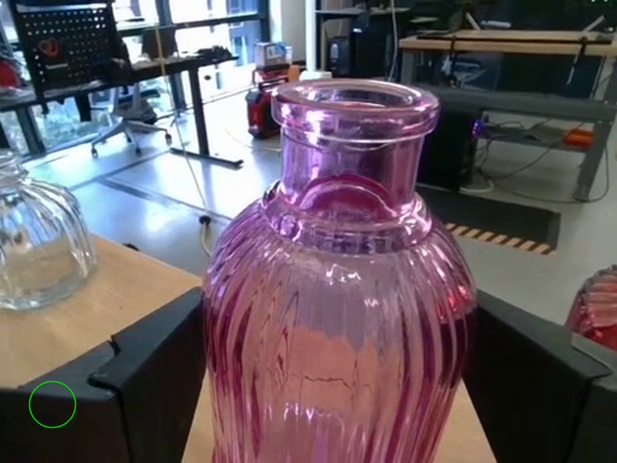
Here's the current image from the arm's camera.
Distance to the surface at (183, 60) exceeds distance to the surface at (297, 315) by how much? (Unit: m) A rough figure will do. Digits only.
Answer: 2.4
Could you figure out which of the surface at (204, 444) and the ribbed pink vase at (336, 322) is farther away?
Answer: surface at (204, 444)
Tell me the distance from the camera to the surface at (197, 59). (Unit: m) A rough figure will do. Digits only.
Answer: 2.5
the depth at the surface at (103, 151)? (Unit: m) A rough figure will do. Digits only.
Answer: 3.5
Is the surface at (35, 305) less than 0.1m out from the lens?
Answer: No
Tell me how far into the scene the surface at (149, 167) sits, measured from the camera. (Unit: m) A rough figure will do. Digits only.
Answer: 3.1
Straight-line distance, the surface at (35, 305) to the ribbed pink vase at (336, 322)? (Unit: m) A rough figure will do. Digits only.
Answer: 0.2
